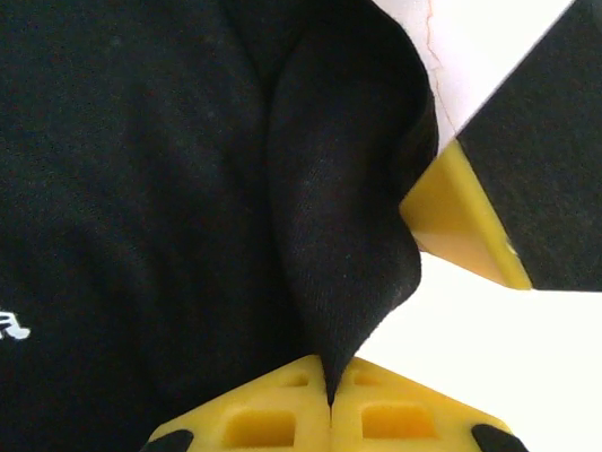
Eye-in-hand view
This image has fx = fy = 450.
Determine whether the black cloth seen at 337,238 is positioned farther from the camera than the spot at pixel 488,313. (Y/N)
N
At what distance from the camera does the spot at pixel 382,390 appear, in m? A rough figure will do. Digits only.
0.07
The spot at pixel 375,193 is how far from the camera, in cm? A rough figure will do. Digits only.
12
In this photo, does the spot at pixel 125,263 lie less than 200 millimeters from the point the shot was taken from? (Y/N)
Y
